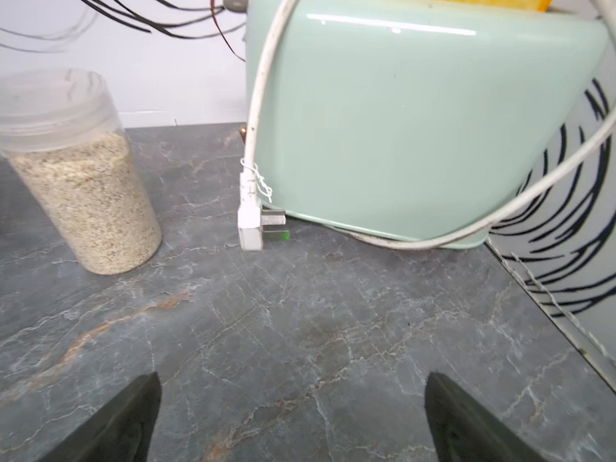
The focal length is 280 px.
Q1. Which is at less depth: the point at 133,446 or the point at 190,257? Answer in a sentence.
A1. The point at 133,446 is the nearer one.

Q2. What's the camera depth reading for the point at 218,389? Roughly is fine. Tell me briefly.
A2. Maybe 17 centimeters.

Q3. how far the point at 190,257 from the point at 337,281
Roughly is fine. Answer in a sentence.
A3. I'd say 12 centimeters.

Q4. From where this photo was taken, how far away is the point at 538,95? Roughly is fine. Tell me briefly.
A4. Roughly 16 centimeters from the viewpoint.

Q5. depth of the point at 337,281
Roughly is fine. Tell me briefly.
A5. 23 centimeters, roughly.

